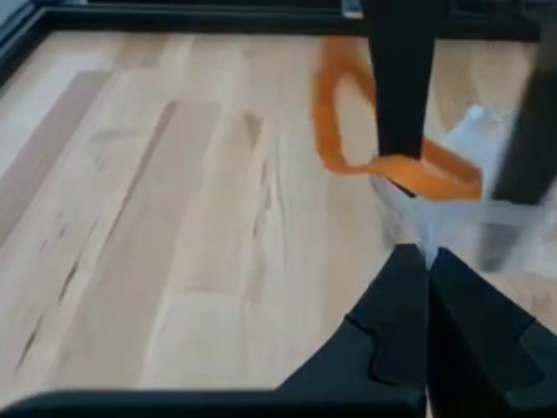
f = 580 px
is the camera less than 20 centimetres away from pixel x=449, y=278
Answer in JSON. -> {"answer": true}
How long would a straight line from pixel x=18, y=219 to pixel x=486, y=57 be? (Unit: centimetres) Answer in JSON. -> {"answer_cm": 41}
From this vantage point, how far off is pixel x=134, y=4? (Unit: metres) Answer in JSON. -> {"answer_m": 0.60}
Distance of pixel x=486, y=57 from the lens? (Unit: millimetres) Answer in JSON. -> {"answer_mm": 516}
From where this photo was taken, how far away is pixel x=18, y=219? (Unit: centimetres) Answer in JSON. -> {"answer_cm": 39}
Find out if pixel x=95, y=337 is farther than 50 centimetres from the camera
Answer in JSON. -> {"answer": false}
